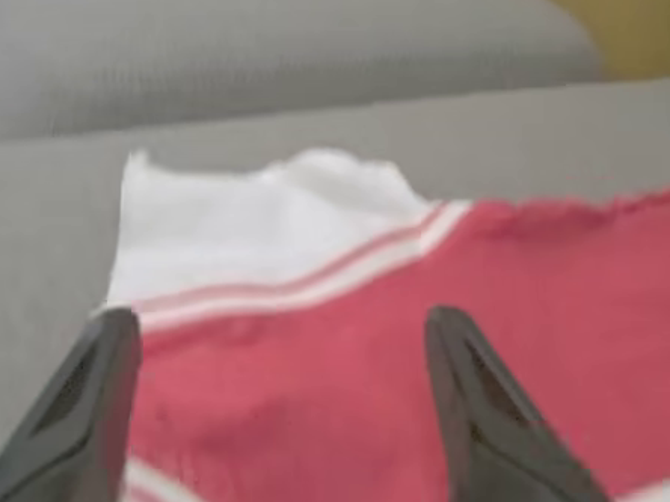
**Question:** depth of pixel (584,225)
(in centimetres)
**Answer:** 30.8 cm

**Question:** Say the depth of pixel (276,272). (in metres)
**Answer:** 0.253 m

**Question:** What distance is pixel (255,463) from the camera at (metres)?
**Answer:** 0.177 m

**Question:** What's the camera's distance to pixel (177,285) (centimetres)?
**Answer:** 24.0 cm

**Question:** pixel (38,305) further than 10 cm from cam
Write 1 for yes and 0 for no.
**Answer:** 1

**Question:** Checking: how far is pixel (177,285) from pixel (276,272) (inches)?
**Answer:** 1.4 in

